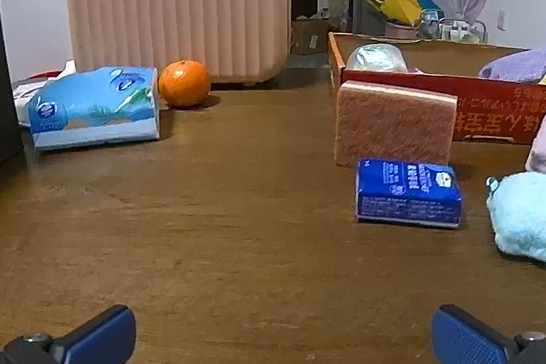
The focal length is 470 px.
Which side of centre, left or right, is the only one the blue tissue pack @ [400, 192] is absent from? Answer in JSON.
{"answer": "left"}
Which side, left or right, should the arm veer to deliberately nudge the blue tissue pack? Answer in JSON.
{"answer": "right"}
